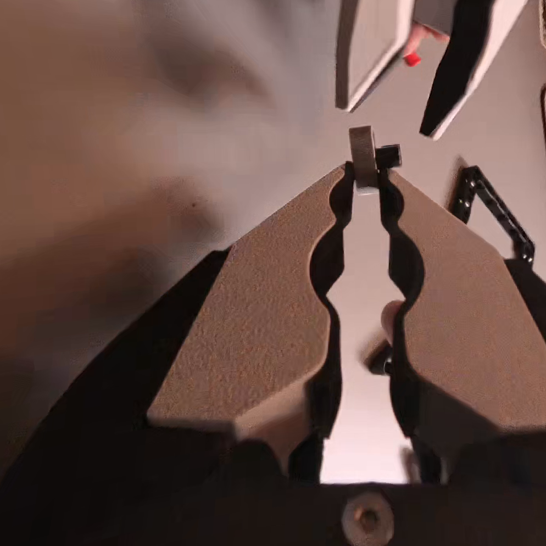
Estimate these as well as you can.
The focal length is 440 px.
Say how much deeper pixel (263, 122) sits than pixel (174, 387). About 9.1 cm.
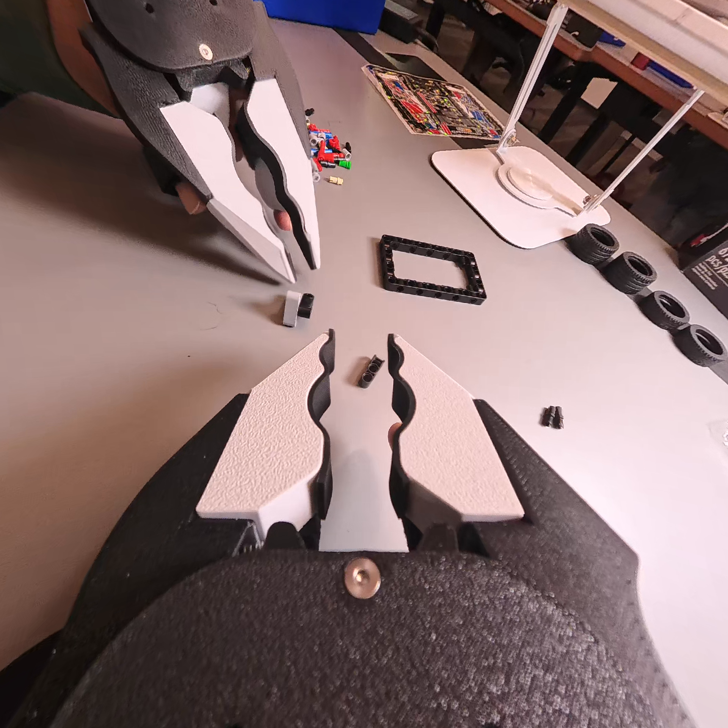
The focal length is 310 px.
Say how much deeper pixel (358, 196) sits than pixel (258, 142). About 11.6 cm.
